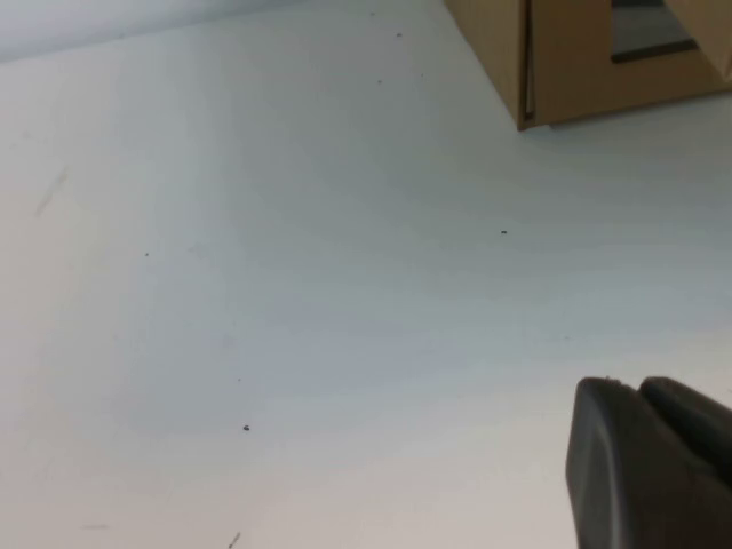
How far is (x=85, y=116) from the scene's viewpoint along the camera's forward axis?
0.562m

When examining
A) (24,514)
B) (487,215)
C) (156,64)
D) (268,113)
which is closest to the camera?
(24,514)

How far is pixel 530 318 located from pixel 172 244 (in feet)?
0.692

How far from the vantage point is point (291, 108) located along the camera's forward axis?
0.520 meters

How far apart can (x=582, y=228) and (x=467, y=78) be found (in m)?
0.199

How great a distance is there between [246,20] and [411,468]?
54.1cm

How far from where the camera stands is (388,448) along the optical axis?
27.5 cm

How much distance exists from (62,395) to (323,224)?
0.534ft

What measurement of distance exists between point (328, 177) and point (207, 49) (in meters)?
0.273

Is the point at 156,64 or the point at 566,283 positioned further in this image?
the point at 156,64

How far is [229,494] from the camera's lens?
0.885 feet

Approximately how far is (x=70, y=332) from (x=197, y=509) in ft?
0.460

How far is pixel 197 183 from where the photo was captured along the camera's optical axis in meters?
0.454

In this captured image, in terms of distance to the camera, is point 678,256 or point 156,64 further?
point 156,64

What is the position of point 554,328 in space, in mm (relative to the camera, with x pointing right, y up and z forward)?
(87, -20, 311)

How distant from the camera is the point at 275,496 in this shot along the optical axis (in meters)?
0.266

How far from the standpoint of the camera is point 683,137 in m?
0.410

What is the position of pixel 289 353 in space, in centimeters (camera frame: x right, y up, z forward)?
(-3.2, -3.3, 32.3)

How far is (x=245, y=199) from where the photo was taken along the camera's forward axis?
431 mm

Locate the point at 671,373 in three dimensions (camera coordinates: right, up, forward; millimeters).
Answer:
(127, -36, 283)

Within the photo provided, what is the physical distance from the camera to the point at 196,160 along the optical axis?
0.479 m

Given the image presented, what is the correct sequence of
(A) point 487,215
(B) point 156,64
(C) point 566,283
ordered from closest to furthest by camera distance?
(C) point 566,283 → (A) point 487,215 → (B) point 156,64
